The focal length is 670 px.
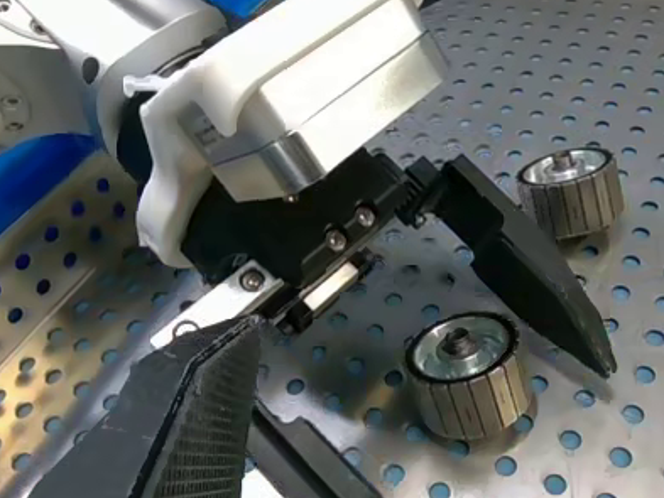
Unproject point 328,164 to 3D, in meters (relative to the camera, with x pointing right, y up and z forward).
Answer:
(-0.001, 0.016, 0.129)

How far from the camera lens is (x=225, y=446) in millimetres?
86

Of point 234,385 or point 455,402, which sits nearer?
point 234,385

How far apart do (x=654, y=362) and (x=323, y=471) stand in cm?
12.0

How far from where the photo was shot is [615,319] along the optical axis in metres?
0.230

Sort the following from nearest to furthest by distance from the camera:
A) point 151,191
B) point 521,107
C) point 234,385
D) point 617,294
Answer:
point 234,385
point 151,191
point 617,294
point 521,107

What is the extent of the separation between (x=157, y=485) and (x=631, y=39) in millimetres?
362

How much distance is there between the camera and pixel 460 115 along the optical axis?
1.098 ft

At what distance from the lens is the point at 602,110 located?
31.4cm

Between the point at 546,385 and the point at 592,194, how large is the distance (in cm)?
7.6

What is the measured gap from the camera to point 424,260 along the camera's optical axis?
0.266 meters

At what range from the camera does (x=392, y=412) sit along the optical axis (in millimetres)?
224

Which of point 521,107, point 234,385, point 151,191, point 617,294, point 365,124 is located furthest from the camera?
point 521,107

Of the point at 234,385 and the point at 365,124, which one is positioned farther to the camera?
the point at 365,124

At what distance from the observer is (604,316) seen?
0.232 meters

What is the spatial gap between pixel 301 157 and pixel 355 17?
2.9 cm

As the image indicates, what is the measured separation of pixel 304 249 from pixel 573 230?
126 mm

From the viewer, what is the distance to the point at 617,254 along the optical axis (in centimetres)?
25.1

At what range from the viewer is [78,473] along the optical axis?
0.214 ft

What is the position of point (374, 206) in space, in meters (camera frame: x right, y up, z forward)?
(0.012, 0.011, 0.184)

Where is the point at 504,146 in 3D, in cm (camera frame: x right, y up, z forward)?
(8.1, 4.8, 31.0)

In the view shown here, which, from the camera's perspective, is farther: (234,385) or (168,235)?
(168,235)

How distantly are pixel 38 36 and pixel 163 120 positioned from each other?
62mm
